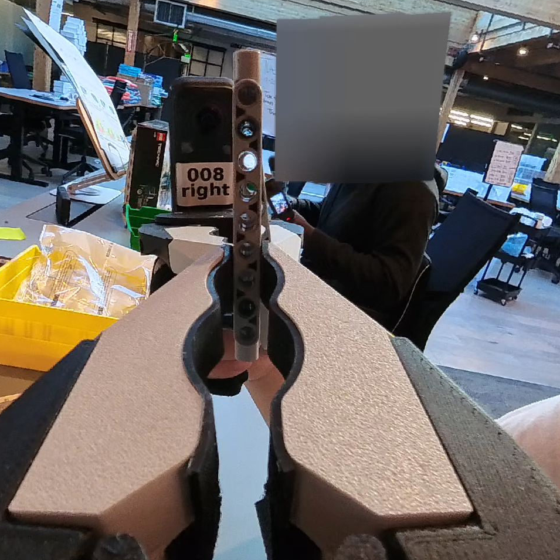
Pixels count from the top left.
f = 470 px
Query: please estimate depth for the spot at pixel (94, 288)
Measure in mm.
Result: Around 672 millimetres
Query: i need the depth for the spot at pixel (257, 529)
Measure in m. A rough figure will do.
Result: Around 0.46 metres
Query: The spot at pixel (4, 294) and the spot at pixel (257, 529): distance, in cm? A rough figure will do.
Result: Around 47 centimetres
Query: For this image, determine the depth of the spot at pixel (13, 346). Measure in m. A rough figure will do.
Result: Around 0.59 metres
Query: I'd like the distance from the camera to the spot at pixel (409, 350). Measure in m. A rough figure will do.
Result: Around 0.09 metres
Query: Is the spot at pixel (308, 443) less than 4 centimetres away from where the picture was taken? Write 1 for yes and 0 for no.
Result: 0
